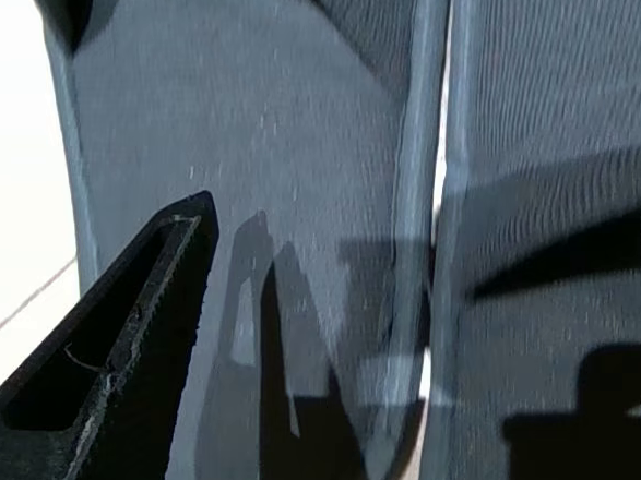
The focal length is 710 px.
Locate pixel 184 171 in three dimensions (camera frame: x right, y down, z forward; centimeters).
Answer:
(-2.0, -1.0, 11.3)

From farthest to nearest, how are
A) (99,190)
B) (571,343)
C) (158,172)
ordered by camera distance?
(99,190) > (158,172) > (571,343)

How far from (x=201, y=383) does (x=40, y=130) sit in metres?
0.098

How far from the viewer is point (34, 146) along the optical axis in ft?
0.600

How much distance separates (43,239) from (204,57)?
0.087 meters

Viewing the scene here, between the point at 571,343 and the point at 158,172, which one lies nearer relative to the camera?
the point at 571,343

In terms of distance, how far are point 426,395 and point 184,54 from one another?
0.210 ft

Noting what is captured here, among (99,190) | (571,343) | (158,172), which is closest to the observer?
(571,343)

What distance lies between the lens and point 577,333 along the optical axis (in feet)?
0.306

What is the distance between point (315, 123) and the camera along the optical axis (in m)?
0.107

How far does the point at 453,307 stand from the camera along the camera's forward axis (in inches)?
3.96

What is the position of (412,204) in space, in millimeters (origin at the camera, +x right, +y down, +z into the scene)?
(14, -5, 104)

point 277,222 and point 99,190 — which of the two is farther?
point 99,190

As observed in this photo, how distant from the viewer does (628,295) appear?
91mm

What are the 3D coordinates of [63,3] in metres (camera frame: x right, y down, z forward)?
(-0.042, -0.039, 0.125)

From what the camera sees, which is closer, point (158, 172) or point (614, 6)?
point (614, 6)

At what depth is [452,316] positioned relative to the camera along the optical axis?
0.101 metres

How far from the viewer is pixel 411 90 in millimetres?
105

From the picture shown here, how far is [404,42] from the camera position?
105 millimetres

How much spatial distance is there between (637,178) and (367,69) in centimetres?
4.2

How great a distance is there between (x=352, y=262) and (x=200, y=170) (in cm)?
2.7

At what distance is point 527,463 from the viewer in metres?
0.096

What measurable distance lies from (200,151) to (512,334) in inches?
2.15
